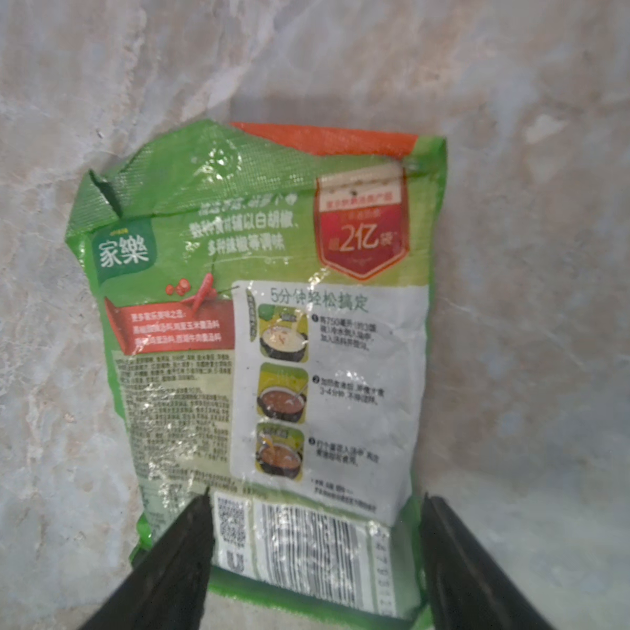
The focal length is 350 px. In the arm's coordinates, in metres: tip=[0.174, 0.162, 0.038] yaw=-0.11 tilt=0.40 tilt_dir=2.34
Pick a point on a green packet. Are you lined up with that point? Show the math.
Green packet: pixel (266, 337)
Going straight down, the gripper lands at: (319, 503)
Offset right in the picture ≈ -0.018 m
Offset up in the picture ≈ 0.042 m
Picture right, in the arm's axes = (cos(yaw), sin(yaw)) = (cos(-0.11), sin(-0.11)) = (0.994, -0.110)
Picture up, in the arm's axes = (-sin(yaw), cos(yaw)) = (0.110, 0.994)
Move = offset right × picture right + offset up × picture up = -0.018 × (0.994, -0.110) + 0.042 × (0.110, 0.994) = (-0.013, 0.044) m
Goal = tip + move = (0.174, 0.162) + (-0.013, 0.044) = (0.161, 0.206) m
Distance to move = √((-0.013)² + 0.044²) = 0.046 m
Lined up (within 0.02 m)? 0.046 ≥ 0.02, so no
